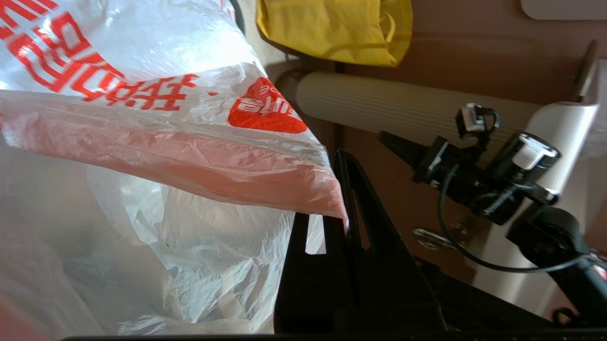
Is the big yellow bag near (332, 27) farther from the camera than the surface at (283, 59)?
[A] Yes
[B] No
B
Camera-to-surface at (297, 23) range?
[A] 144.0 cm
[B] 77.8 cm
B
Can you tell me whether the surface at (355, 147) or the surface at (442, 103) is closer to the camera?
[A] the surface at (442, 103)
[B] the surface at (355, 147)
A
Say the depth of the surface at (371, 89).
[A] 36.8 cm
[B] 171.2 cm
[C] 79.4 cm
C
Would the surface at (408, 107) be more than 30 cm from the camera in this shot?
[A] No
[B] Yes
B
how far away is the surface at (335, 43) from the camera in this shot
[A] 77.1 cm
[B] 41.3 cm
A
